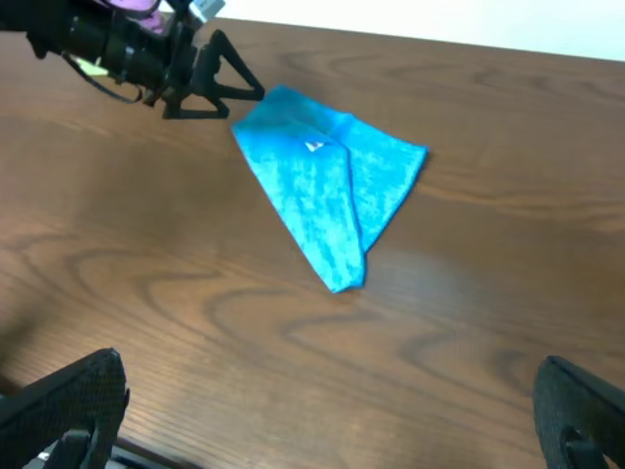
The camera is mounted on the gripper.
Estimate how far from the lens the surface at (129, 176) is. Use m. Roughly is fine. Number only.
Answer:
0.64
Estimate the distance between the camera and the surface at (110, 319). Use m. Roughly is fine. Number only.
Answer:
0.51
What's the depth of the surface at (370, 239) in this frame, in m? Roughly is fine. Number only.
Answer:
0.52
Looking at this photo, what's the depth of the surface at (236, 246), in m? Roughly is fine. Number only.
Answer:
0.55
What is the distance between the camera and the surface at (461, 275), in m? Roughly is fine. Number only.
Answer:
0.49
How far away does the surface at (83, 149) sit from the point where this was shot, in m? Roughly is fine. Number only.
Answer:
0.68
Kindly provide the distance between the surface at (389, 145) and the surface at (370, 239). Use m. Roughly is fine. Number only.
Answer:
0.16
